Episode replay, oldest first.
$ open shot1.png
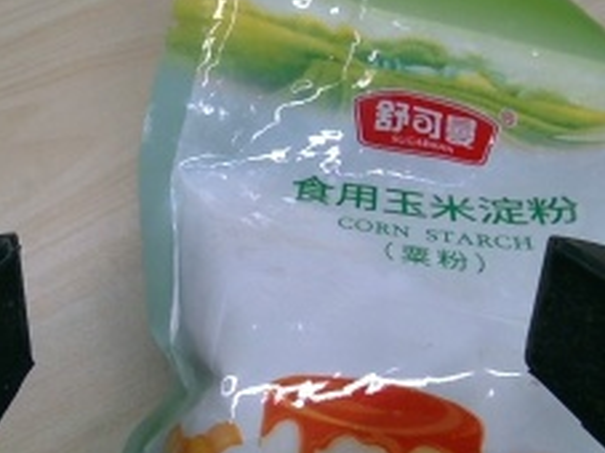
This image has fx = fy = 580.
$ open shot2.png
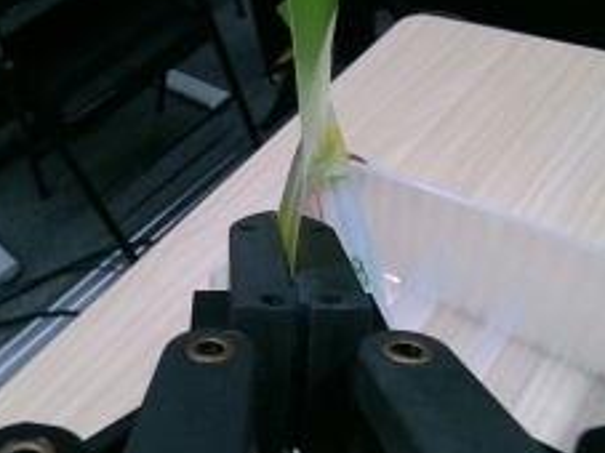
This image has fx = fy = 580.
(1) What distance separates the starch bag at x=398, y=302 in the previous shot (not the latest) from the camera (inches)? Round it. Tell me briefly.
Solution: Depth: 5 inches.
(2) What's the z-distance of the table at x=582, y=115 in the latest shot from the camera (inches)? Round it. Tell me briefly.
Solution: Looks like 20 inches.
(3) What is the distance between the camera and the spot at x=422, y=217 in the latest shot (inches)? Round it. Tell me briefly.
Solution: Around 15 inches.
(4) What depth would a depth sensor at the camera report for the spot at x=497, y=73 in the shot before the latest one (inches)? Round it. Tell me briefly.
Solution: Roughly 7 inches.
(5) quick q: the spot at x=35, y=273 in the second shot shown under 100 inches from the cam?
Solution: yes
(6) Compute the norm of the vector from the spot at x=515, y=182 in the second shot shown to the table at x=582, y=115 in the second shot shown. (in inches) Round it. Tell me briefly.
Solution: My estimate is 4 inches.
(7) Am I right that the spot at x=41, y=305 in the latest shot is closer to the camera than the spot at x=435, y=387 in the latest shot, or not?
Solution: no
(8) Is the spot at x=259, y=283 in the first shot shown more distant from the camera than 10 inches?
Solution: no
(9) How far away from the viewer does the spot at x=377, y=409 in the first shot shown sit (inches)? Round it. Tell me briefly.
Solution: 4 inches, roughly.
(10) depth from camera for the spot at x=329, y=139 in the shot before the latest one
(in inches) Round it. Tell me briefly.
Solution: Roughly 6 inches.
